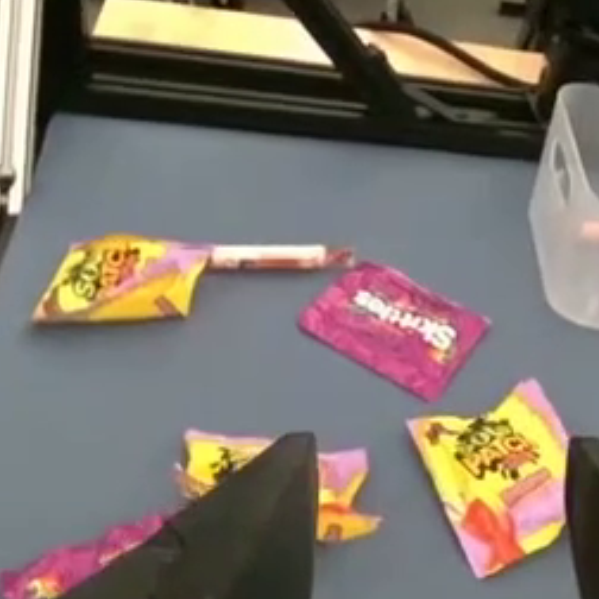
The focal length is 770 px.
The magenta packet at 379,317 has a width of 3.2 in.
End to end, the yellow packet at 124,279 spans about 2.7 in.
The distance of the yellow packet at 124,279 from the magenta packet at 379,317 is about 5.1 in.
